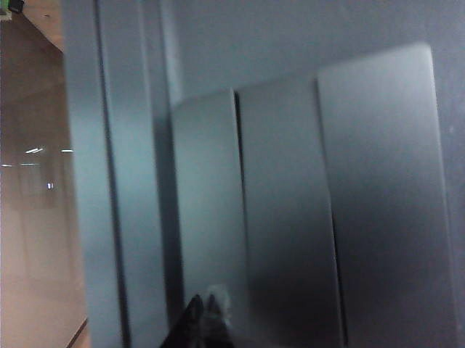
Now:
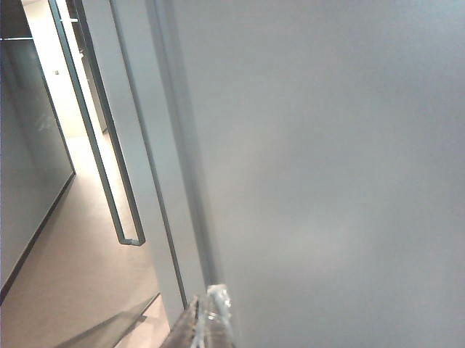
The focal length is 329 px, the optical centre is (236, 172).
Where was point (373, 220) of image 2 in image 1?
out of view
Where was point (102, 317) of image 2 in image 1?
out of view
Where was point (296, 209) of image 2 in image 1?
out of view
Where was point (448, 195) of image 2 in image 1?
out of view
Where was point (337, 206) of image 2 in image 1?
out of view
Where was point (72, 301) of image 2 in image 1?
out of view
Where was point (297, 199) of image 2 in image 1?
out of view
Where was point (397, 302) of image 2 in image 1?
out of view
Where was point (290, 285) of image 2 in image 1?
out of view
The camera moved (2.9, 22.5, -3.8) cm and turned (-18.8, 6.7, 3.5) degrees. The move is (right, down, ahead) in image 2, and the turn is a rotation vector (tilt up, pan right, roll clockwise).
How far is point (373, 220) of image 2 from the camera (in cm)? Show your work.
In image 1: out of view, so can't triangulate
Depth by eye ~ 23.7 cm
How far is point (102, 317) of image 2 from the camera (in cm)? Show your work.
In image 1: out of view, so can't triangulate
Depth by eye ~ 171.5 cm
